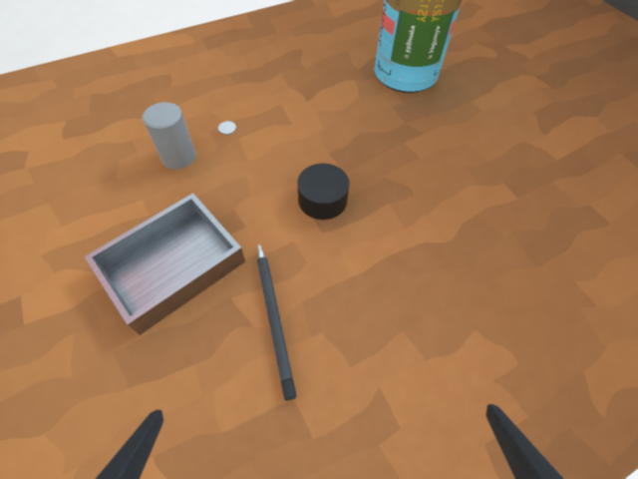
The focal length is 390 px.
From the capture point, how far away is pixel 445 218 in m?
0.346

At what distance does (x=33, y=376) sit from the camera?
0.269 meters

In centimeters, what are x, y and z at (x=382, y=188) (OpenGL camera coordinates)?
(5.9, 4.8, -36.3)

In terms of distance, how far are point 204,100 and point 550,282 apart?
1.250 feet

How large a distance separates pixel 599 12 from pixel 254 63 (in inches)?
18.86

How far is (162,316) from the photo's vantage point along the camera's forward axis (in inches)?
11.42

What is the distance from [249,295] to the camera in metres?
0.303

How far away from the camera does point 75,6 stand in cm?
166.1

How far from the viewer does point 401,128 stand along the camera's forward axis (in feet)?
1.334

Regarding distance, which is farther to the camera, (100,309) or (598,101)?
(598,101)

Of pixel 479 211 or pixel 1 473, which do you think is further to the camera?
pixel 479 211

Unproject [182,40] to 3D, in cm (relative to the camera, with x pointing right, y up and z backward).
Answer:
(-17.0, 24.9, -48.6)

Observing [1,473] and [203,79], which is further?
[203,79]

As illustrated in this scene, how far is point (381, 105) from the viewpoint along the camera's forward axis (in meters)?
0.426

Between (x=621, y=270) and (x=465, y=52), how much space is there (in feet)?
1.019

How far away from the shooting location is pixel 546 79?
45.4cm

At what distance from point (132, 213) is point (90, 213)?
3.7 centimetres
